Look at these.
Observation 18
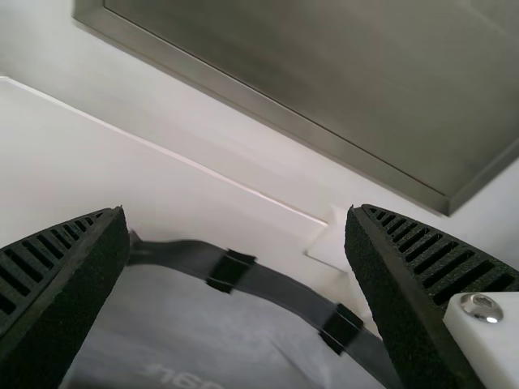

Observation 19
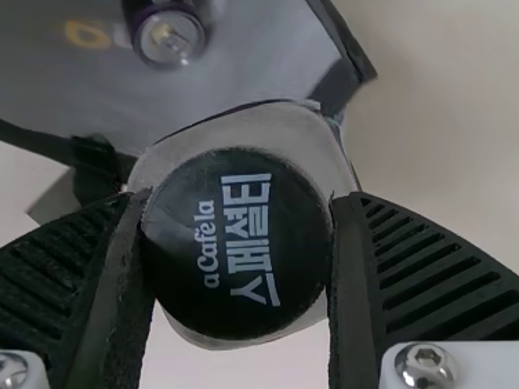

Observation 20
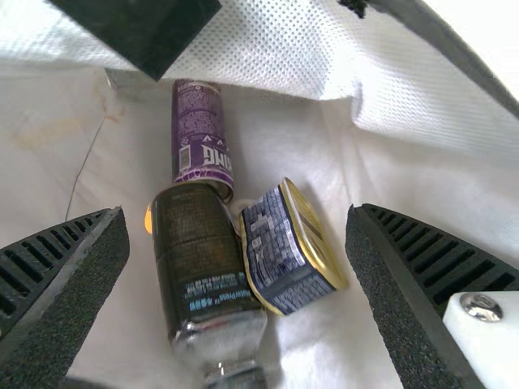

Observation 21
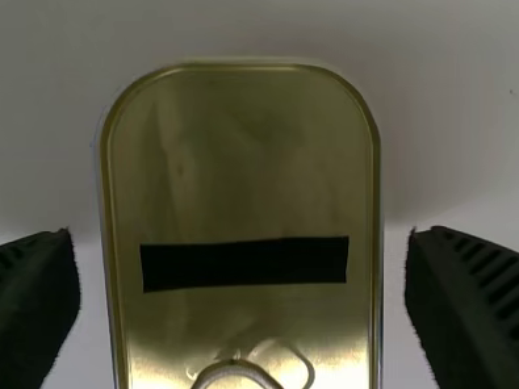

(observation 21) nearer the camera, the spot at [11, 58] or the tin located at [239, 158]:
The tin located at [239, 158]
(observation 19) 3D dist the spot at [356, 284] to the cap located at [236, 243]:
3 cm
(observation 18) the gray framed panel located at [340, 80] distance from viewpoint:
41 cm
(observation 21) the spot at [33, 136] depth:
15 cm
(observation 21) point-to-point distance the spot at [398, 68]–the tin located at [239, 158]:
7 cm
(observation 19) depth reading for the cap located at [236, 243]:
11 cm
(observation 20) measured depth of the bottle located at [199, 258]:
21 cm
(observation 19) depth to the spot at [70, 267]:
10 cm
